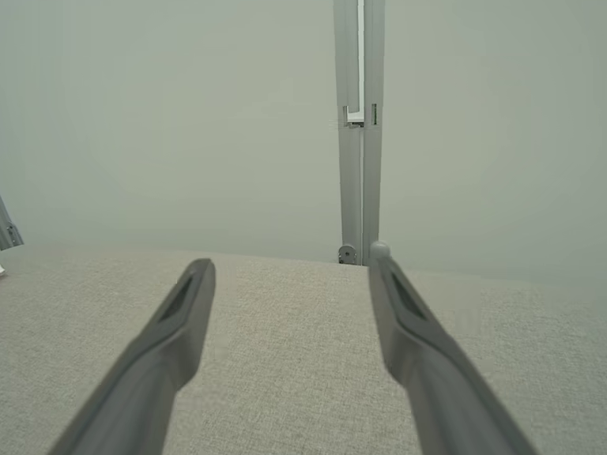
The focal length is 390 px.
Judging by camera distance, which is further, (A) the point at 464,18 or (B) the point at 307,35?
(B) the point at 307,35

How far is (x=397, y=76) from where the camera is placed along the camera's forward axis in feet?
2.09

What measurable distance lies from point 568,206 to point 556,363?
43.1cm

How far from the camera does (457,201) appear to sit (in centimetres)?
69.3

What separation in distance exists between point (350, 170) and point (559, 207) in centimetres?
33.9

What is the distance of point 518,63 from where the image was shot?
583 millimetres

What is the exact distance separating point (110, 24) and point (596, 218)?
3.001 ft

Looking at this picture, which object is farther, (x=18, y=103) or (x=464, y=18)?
(x=18, y=103)

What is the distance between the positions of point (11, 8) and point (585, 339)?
1098 mm

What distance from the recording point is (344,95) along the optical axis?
666mm

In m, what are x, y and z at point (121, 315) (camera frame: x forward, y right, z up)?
(0.387, -0.188, -0.091)

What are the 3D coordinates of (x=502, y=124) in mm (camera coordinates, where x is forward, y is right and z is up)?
(622, 304, 158)

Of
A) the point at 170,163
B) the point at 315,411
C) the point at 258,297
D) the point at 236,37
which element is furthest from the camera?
the point at 170,163

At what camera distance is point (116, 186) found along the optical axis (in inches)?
34.86

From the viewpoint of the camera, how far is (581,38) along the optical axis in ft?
1.80

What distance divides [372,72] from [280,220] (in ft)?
1.07

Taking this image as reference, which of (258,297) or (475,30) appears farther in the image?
(475,30)

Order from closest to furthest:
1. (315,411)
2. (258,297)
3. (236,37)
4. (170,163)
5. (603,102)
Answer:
(315,411) < (258,297) < (603,102) < (236,37) < (170,163)

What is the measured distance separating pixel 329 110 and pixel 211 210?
33.3 cm

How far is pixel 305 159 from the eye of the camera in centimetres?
73.0

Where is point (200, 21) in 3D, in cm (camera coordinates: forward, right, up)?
(67.7, -18.1, 36.0)

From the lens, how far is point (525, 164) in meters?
0.64

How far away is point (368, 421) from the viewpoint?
0.26 m
